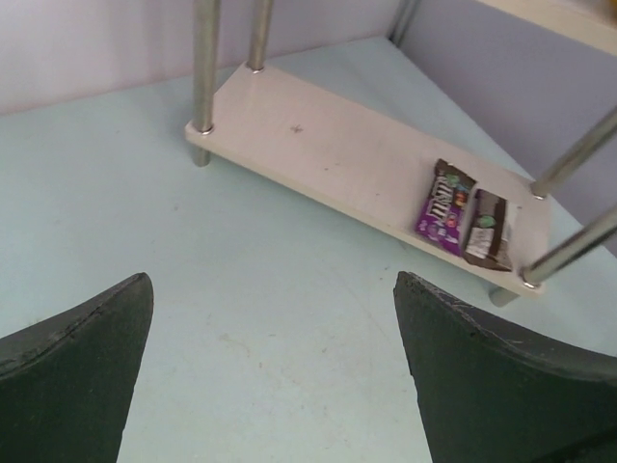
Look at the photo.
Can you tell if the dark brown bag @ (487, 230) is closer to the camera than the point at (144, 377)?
No
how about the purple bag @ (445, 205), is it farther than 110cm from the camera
No
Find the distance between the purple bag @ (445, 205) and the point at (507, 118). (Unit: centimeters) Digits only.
37.5
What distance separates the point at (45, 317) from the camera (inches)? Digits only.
16.8
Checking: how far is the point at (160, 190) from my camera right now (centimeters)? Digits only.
55.0
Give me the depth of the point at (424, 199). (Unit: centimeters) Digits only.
56.7
